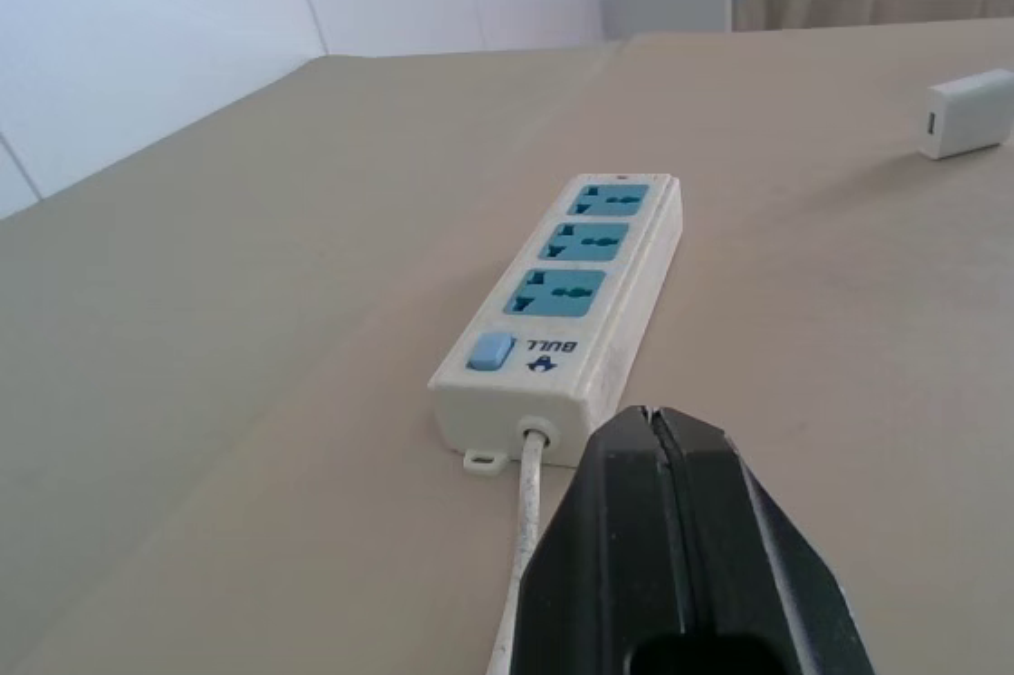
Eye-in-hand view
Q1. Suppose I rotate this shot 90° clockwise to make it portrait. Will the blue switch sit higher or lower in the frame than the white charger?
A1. Higher

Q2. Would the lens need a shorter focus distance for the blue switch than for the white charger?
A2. Yes

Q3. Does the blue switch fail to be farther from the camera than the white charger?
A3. Yes

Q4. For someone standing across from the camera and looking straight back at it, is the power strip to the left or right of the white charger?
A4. Right

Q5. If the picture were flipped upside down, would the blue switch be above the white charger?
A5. Yes

